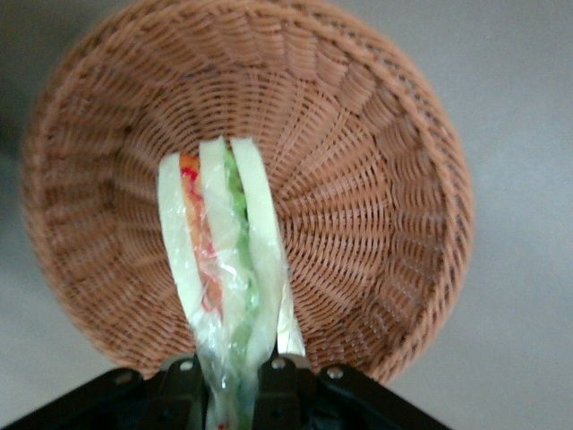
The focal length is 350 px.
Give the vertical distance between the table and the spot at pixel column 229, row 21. approximately 4.4 centimeters
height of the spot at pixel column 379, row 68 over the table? approximately 5.5 centimeters
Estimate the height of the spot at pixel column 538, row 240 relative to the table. approximately 0.0 centimeters
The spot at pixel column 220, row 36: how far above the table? approximately 3.5 centimeters
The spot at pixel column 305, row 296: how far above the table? approximately 1.6 centimeters
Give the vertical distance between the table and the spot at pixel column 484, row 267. approximately 0.0 centimeters
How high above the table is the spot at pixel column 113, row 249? approximately 1.7 centimeters
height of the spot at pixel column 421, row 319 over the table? approximately 5.7 centimeters
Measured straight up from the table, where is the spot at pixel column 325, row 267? approximately 1.7 centimeters
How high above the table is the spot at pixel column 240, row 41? approximately 3.1 centimeters
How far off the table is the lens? approximately 25.4 centimeters
